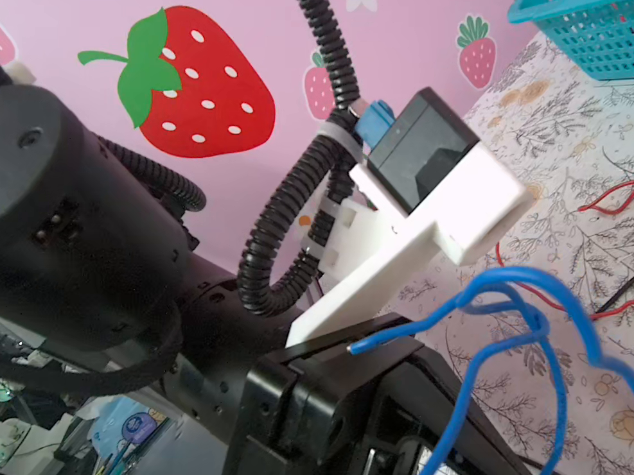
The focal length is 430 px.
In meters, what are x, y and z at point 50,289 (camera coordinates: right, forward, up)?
(-0.072, 0.137, -0.015)

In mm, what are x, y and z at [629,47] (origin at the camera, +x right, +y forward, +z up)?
(262, 333, 151)

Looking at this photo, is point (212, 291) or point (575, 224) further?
point (575, 224)

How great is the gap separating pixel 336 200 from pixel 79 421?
123.6 centimetres

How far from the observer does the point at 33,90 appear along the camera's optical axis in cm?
14.3

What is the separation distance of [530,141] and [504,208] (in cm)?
38.0

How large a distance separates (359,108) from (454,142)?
1.68 inches

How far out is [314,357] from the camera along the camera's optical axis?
131 mm

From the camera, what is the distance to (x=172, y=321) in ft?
0.54

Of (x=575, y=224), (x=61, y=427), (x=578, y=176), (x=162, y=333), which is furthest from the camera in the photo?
(x=61, y=427)

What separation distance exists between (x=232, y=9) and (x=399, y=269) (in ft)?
1.81

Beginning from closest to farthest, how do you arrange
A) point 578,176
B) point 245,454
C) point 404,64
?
1. point 245,454
2. point 578,176
3. point 404,64

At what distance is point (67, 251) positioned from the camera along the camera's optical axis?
0.13 m

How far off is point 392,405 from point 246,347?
0.06 metres

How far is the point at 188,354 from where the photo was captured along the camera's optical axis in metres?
0.17

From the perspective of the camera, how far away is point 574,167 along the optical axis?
361 millimetres

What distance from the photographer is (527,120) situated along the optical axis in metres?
0.47

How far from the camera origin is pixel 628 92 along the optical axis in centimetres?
36.4

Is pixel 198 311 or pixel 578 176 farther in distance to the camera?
pixel 578 176

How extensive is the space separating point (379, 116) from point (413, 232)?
44mm

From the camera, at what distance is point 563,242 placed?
0.32 metres

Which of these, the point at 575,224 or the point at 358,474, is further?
the point at 575,224

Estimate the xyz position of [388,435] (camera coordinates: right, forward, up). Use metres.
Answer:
(0.023, 0.131, -0.059)
